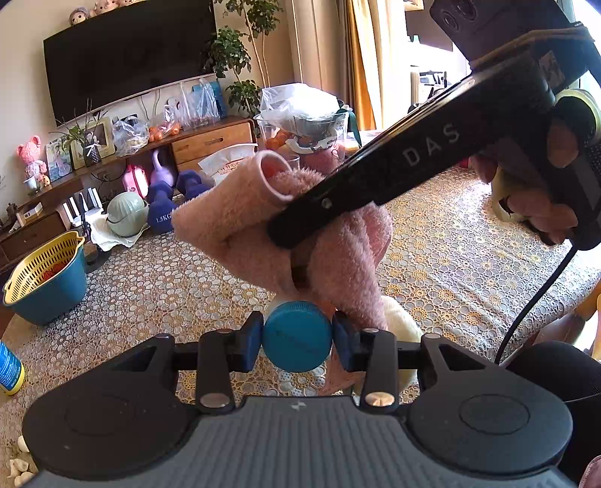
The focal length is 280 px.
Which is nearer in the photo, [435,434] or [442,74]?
[435,434]

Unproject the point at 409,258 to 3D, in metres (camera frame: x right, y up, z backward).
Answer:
(0.153, -0.011, -0.366)

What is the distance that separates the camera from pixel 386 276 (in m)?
0.343

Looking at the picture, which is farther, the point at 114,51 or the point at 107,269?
the point at 114,51

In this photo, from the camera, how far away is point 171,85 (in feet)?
4.964

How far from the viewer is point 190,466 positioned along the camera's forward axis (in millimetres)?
39

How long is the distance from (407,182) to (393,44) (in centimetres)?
192.4

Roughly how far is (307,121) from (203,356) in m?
0.552

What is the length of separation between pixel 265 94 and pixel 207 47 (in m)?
1.446

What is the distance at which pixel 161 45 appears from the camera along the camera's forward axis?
1.290 metres

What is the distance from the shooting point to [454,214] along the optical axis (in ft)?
1.472

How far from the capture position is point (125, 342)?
0.286 m

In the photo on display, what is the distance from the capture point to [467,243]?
377 millimetres

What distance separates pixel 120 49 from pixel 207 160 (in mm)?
1589

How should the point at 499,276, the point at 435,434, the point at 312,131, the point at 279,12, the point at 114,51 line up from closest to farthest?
the point at 435,434 → the point at 499,276 → the point at 312,131 → the point at 114,51 → the point at 279,12

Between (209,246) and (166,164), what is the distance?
1.699m

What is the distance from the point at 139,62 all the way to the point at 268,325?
1.976m

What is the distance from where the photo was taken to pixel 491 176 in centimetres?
12.6

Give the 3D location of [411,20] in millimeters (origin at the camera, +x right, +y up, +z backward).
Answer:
(934, 1882, -1584)

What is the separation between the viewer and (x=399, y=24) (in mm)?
1321

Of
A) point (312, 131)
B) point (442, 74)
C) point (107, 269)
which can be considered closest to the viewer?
point (107, 269)

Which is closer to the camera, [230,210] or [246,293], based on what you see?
[230,210]

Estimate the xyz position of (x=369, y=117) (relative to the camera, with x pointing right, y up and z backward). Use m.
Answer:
(0.445, 0.828, -1.578)
